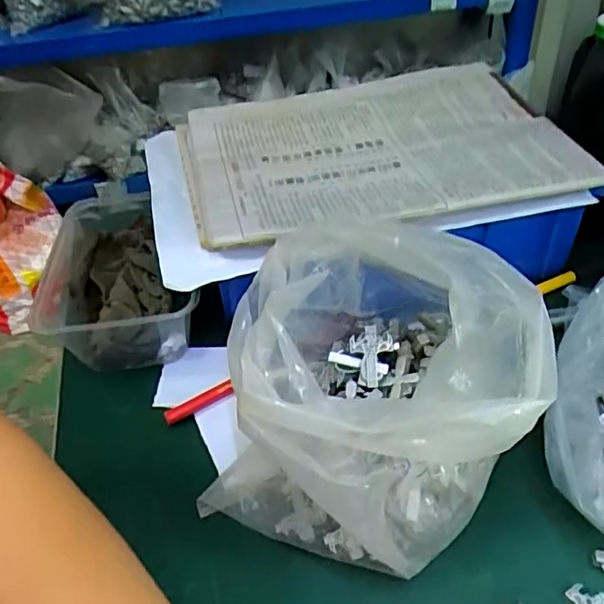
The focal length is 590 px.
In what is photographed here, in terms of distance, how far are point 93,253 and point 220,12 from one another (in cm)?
189.3

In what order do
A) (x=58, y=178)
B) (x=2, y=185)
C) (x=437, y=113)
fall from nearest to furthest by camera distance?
(x=437, y=113)
(x=2, y=185)
(x=58, y=178)

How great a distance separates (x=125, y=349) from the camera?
417 mm

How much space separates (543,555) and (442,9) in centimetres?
166.3

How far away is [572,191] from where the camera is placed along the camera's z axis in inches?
15.27

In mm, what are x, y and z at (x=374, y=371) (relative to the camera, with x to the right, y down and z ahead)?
(41, 40, 336)

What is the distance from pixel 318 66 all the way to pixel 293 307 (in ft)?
5.26

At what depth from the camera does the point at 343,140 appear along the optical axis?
18.27 inches

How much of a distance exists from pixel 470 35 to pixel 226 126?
160.0 centimetres

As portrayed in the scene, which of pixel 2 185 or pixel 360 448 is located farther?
pixel 2 185

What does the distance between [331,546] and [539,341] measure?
0.15 m

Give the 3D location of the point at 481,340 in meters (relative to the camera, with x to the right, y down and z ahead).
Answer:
(0.079, 0.017, 0.257)

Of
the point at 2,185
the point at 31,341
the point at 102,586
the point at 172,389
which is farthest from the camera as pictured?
the point at 2,185

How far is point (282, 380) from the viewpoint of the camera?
0.918 ft

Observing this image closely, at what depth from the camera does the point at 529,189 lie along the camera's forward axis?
38.0 centimetres

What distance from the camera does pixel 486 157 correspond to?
42.4cm

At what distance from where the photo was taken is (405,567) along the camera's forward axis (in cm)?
29.0

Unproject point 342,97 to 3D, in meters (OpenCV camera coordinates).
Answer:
(0.035, -0.175, 0.502)

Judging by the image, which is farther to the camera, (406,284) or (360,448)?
(406,284)

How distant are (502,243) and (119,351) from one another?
0.28 m

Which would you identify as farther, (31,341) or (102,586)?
(31,341)

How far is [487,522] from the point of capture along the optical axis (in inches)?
12.75

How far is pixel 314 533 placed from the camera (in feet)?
1.00
